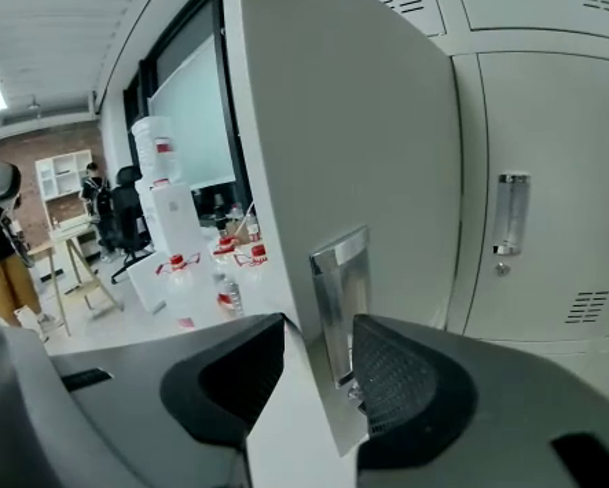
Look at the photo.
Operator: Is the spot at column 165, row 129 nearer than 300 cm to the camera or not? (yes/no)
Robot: yes
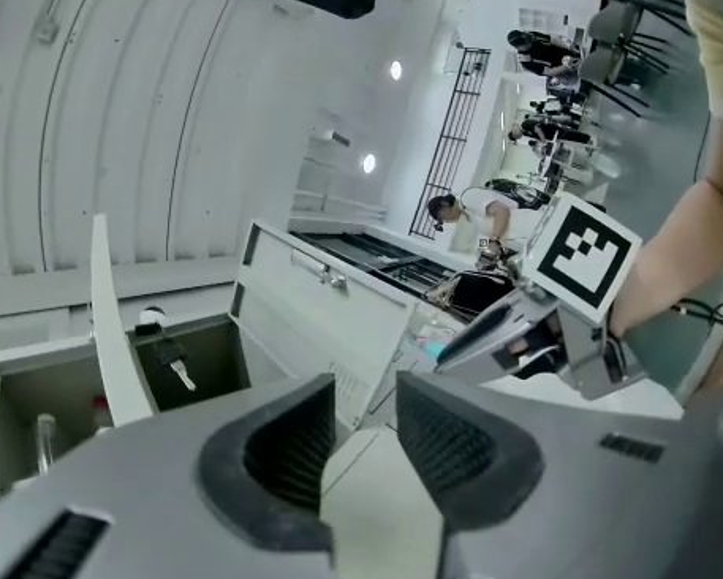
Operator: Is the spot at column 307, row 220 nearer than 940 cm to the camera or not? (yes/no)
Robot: yes
